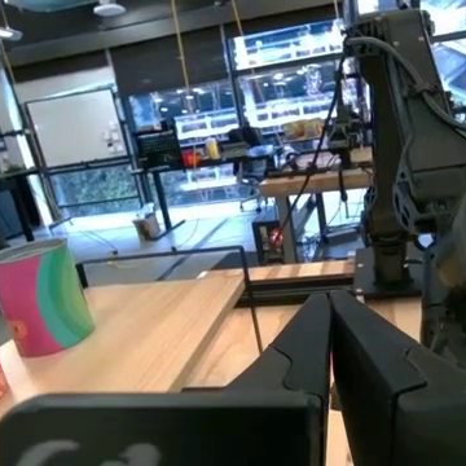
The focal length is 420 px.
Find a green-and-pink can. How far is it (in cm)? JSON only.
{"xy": [31, 271], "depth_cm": 32.5}
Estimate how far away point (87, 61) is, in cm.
437.7
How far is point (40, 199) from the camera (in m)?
4.642
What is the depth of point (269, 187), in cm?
209.7
